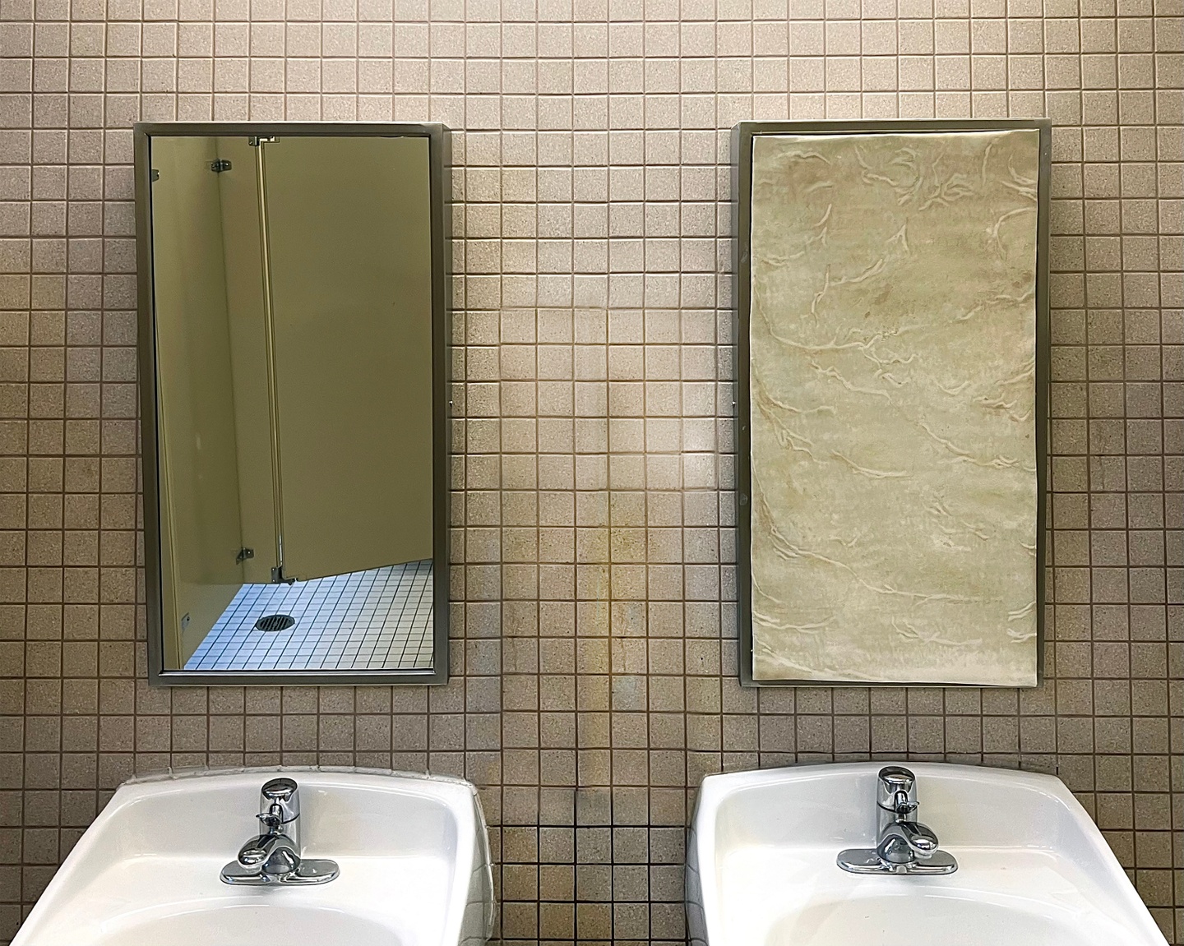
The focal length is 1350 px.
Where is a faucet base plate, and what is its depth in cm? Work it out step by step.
Pixel: (274, 880)
Opposite edges: (222, 878), (340, 871)
Apparent span = sqrt((340 - 222)**2 + (878 - 871)**2) = 118 px
Actual span ~ 15.6 cm
Depth = focal length * actual span / apparent span = 1350 * 15.6 / 118 = 178.5 cm
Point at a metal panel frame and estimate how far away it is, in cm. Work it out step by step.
Pixel: (742, 341)
Opposite edges: (798, 682), (888, 123)
Apparent span = sqrt((888 - 798)**2 + (682 - 123)**2) = 566 px
Actual span ~ 76.3 cm
Depth = focal length * actual span / apparent span = 1350 * 76.3 / 566 = 182.0 cm
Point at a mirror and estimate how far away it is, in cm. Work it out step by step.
Pixel: (293, 403)
Opposite edges: (293, 123), (298, 677)
Apparent span = sqrt((298 - 293)**2 + (677 - 123)**2) = 554 px
Actual span ~ 75.5 cm
Depth = focal length * actual span / apparent span = 1350 * 75.5 / 554 = 184.0 cm
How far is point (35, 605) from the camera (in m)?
1.87
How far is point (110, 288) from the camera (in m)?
1.86
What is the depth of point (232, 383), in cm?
184.2
